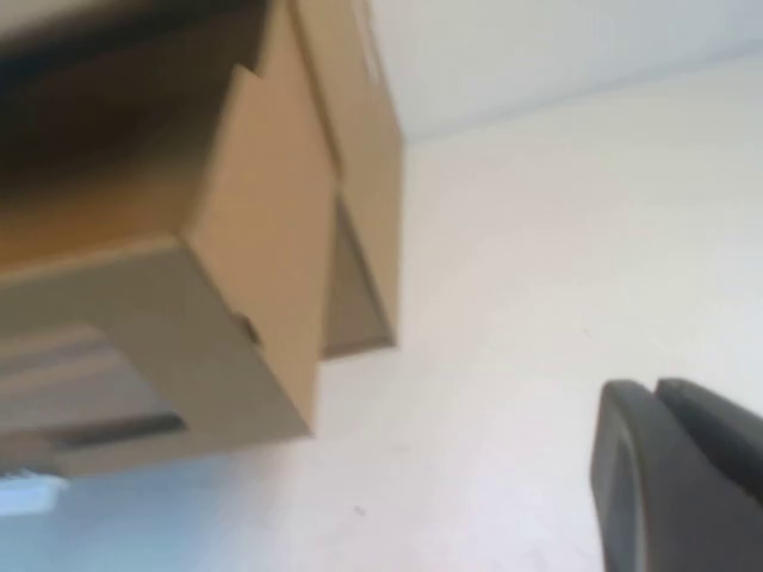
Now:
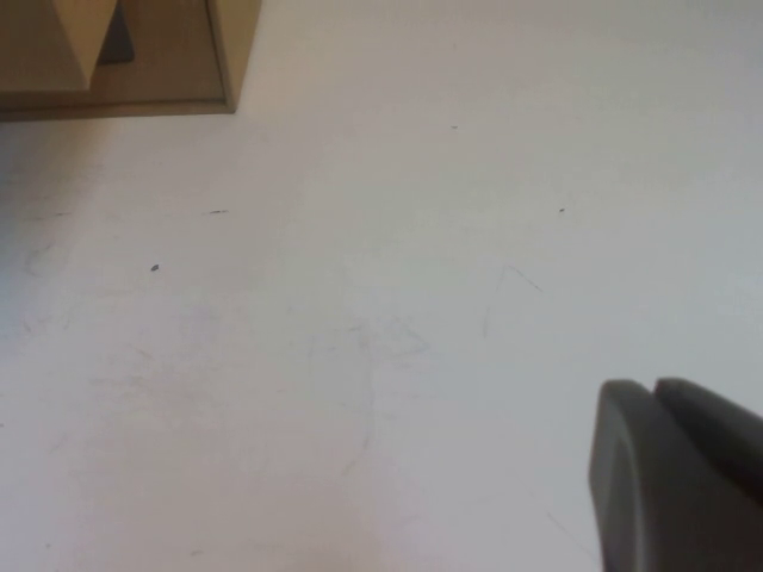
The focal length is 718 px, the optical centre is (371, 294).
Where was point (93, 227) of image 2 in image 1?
[308, 476]
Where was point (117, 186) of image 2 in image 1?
[319, 433]
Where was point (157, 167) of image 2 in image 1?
[346, 410]
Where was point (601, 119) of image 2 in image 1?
[722, 307]
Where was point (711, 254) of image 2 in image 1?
out of view
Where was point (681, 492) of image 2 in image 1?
on the gripper
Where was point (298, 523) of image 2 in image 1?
out of view
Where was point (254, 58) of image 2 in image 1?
[403, 287]
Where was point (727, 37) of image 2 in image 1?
out of view
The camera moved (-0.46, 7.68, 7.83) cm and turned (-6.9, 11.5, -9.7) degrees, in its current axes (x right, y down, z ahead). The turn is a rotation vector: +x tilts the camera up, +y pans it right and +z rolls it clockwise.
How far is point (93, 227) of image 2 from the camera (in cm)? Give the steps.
Match in image 1: (308, 476)
Lens distortion: small
Corrected for the turn = (308, 476) rotated by (6.9, -11.5, 9.7) degrees = (138, 366)
Shift in y = 366 - 227 = 139 px
Pixels from centre = 366 - 294 = 72 px
Depth = (focal length * move down - pixels from centre * move ahead) / shift = (718 * 7.68 - 72 * 7.83) / 139 = (5514.24 - 563.76) / 139 = 4950.48 / 139 = 35.6 cm
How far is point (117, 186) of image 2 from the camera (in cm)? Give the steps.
Match in image 1: (319, 433)
Lens distortion: small
Corrected for the turn = (319, 433) rotated by (6.9, -11.5, 9.7) degrees = (156, 325)
Shift in y = 325 - 186 = 139 px
Pixels from centre = 325 - 294 = 31 px
Depth = (focal length * move down - pixels from centre * move ahead) / shift = (718 * 7.68 - 31 * 7.83) / 139 = (5514.24 - 242.73) / 139 = 5271.51 / 139 = 37.9 cm
